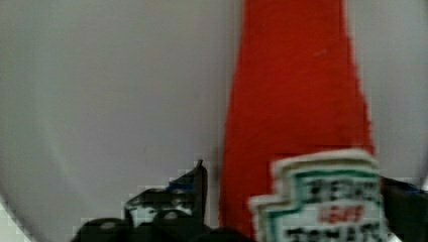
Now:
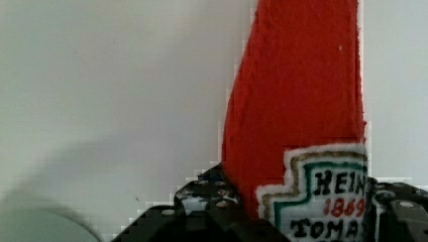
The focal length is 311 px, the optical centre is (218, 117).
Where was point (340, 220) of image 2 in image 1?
moved
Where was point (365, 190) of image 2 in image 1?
on the gripper
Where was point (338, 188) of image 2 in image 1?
moved
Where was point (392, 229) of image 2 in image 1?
on the gripper
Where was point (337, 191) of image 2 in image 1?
moved
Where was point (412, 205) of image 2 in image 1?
on the gripper
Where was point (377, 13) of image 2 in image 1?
out of view
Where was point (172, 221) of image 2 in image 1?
on the gripper
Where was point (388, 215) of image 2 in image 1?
on the gripper
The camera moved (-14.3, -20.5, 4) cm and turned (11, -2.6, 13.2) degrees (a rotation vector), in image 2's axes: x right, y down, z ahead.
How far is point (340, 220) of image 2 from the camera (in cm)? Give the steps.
Same point in image 1: it moved, so can't triangulate
Depth by eye ≈ 11.6 cm
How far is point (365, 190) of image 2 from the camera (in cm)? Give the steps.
Same point in image 1: it moves with the camera, so can't triangulate
Depth by eye ≈ 12.3 cm
